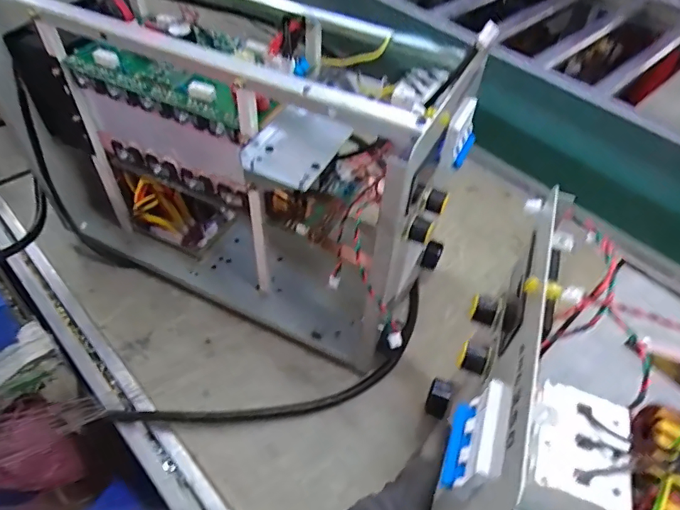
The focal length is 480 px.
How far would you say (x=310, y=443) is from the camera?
1.651ft

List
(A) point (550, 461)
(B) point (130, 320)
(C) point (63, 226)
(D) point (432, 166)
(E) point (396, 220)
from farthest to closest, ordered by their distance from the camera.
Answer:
1. (C) point (63, 226)
2. (B) point (130, 320)
3. (D) point (432, 166)
4. (E) point (396, 220)
5. (A) point (550, 461)

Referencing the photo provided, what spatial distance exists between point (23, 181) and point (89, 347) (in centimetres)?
33.0

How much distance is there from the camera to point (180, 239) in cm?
61.7

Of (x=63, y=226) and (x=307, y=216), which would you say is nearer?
(x=307, y=216)

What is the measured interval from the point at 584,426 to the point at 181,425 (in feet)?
1.270

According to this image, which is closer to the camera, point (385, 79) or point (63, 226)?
point (385, 79)

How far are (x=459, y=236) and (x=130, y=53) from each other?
0.471m

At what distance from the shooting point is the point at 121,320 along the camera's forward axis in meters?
0.576

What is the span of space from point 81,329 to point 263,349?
0.221 metres

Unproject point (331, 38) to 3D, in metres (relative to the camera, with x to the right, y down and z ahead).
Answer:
(-0.008, -0.213, 0.480)

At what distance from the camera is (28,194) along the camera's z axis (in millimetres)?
750

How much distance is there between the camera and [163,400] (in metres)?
0.525

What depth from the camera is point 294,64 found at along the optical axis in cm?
47.0

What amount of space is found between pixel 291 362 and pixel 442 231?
297mm

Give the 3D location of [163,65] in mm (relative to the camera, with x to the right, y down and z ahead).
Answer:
(-163, -175, 448)

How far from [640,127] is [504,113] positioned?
25.3 centimetres

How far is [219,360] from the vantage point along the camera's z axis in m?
0.553

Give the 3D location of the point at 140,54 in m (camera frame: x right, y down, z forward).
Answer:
(-0.184, -0.184, 0.447)

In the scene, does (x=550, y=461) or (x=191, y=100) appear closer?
(x=550, y=461)

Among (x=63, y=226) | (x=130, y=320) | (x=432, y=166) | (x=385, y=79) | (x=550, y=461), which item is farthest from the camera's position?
(x=63, y=226)

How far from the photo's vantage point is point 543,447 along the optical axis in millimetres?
233

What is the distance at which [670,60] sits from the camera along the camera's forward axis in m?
1.297
